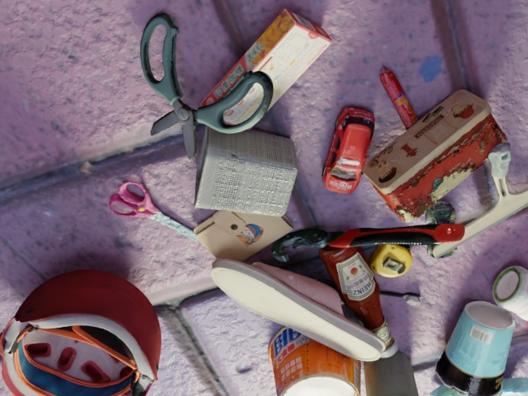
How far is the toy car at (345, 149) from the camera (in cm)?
100.7
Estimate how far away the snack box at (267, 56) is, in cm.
92.0
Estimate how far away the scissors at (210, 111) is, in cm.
89.4
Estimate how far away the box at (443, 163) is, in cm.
97.8
